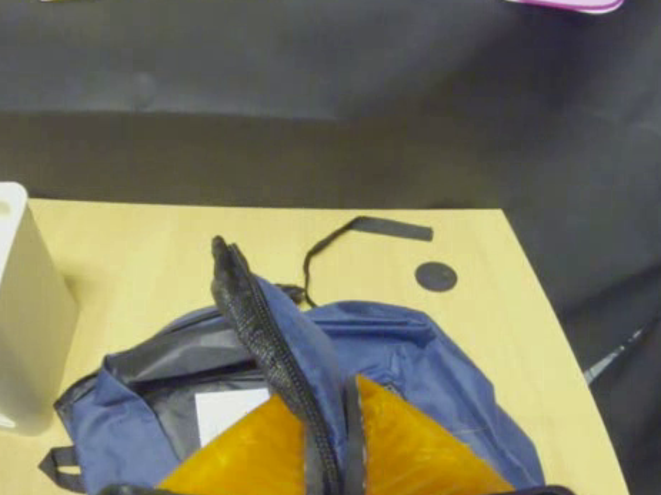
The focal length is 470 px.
Of the spot at pixel (456, 254) and the spot at pixel (160, 36), the camera is closer to the spot at pixel (160, 36).
Looking through the camera, the spot at pixel (197, 228) is about 0.662 m away.
Straight-line distance, the spot at pixel (456, 254) to the spot at pixel (197, 228): 0.368 m.
In terms of distance to the camera, between the spot at pixel (294, 455) and the spot at pixel (570, 161) the larger belongs to the spot at pixel (570, 161).
The spot at pixel (323, 167) has a depth from the camera of 0.629 m.
The spot at pixel (294, 477) sits 0.092 m from the camera.
